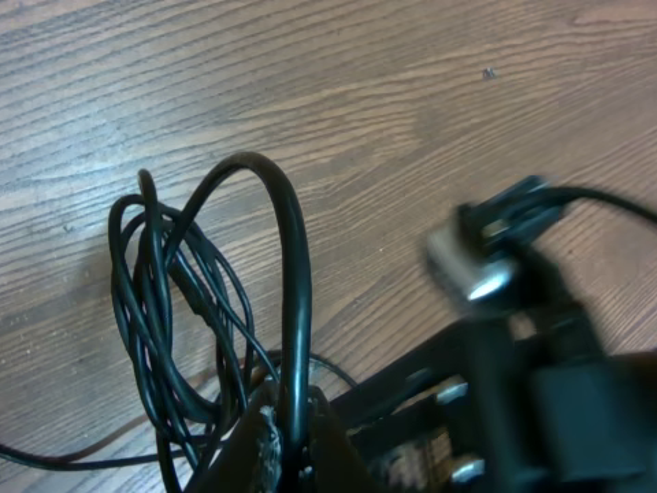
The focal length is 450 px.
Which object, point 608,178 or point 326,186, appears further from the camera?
point 608,178

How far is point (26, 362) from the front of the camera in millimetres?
254

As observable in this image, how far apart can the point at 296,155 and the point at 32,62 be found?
0.186m

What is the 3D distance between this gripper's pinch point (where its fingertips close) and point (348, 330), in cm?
27.9

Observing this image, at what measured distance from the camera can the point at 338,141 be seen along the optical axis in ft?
1.215

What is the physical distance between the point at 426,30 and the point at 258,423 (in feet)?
1.415

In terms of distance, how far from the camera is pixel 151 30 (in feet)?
0.972

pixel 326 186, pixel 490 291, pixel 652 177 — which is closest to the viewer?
pixel 490 291

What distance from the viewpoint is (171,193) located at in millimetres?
301

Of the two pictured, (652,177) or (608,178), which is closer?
(608,178)

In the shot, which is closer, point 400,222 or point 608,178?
point 400,222

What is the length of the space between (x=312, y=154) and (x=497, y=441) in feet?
0.893

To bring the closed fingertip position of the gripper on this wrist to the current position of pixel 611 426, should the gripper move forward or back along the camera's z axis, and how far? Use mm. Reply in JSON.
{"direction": "forward", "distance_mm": 26}

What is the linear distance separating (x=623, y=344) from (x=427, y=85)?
0.411 metres

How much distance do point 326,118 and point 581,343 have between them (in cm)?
27.8

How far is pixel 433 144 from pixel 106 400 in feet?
1.121

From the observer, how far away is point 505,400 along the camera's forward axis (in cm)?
12.9

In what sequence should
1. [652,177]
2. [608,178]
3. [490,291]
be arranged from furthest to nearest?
[652,177]
[608,178]
[490,291]

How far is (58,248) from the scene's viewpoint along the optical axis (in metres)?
0.264

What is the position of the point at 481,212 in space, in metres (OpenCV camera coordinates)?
(0.061, -0.014, 0.185)

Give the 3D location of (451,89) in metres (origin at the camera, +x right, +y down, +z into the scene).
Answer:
(0.117, -0.151, 0.436)

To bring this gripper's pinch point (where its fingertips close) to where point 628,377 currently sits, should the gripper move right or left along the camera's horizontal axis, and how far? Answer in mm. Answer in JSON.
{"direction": "right", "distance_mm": 92}

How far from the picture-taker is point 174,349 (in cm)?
29.9

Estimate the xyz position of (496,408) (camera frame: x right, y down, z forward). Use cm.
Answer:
(4.7, 4.5, 12.7)

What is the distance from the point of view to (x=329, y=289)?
362 millimetres

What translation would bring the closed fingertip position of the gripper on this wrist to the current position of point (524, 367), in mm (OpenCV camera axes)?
(65, 2, 39)

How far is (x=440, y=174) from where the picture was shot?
0.426 m
